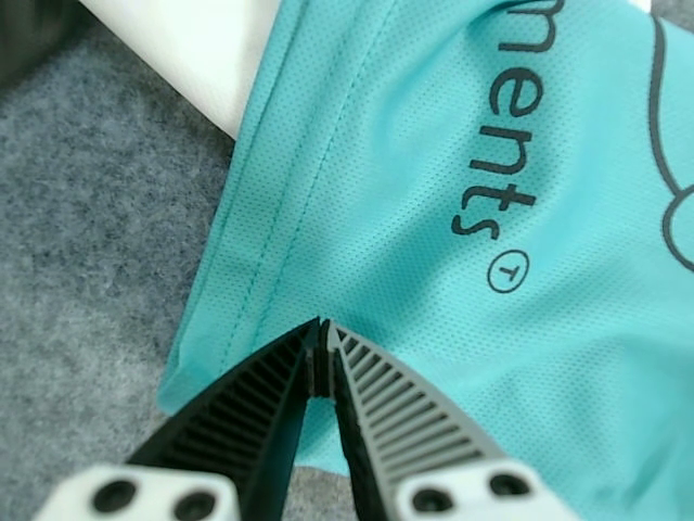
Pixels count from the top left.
I need to know: is point (235, 398) over 19 centimetres from the camera?
(1) No (2) Yes
(1) No
Where along the depth axis is point (643, 492), counting from the camera?
(1) 9.9 centimetres (2) 7.0 centimetres (3) 13.9 centimetres
(3) 13.9 centimetres
Point (202, 63) and point (269, 418): which of them is farther from the lens?
(1) point (202, 63) (2) point (269, 418)
(1) point (202, 63)
How far is point (235, 398) from point (202, 63)?
(1) 3.2 centimetres (2) 8.1 centimetres (3) 5.1 centimetres
(2) 8.1 centimetres
How far is point (318, 337) from me, looking through this camera?
(1) 7.9 centimetres (2) 11.9 centimetres (3) 5.2 centimetres (4) 18.0 centimetres
(2) 11.9 centimetres
